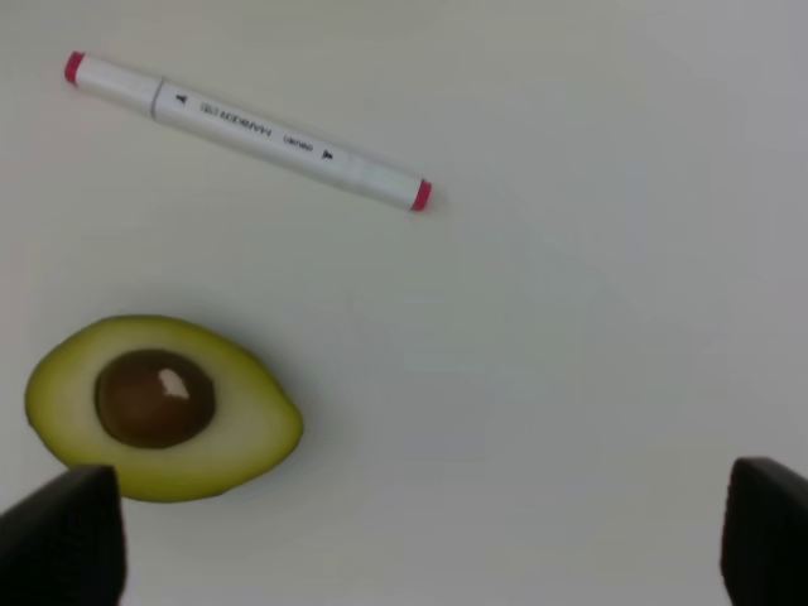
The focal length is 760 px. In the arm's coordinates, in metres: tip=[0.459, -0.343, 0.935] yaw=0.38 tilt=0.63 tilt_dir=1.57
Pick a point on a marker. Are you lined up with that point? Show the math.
Marker: pixel (246, 130)
Where the gripper would land if lowered straight down: (287, 472)
Error right in the picture ≈ -0.020 m
Error up in the picture ≈ 0.145 m
Picture right, in the arm's axes = (cos(yaw), sin(yaw)) = (cos(0.38), sin(0.38)) = (0.929, 0.371)
Picture up, in the arm's axes = (-sin(yaw), cos(yaw)) = (-0.371, 0.929)
Move = error right × picture right + error up × picture up = -0.020 × (0.929, 0.371) + 0.145 × (-0.371, 0.929) = (-0.072, 0.127) m
Goal = tip + move = (0.459, -0.343) + (-0.072, 0.127) = (0.387, -0.216) m
Length of the move = √((-0.072)² + 0.127²) = 0.146 m
Lined up (within 0.02 m)? 0.146 ≥ 0.02, so no
